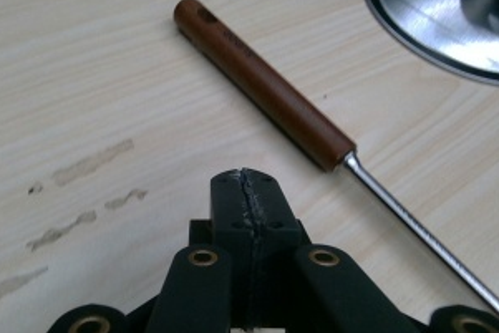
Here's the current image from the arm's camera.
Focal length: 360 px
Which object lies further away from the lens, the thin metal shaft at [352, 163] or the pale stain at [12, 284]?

The thin metal shaft is further away.

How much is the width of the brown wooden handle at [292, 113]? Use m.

0.017 m, roughly.

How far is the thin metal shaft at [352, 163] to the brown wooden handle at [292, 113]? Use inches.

Approximately 1.4 in.

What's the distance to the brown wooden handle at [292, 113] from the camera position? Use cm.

I'd estimate 17.0 cm.

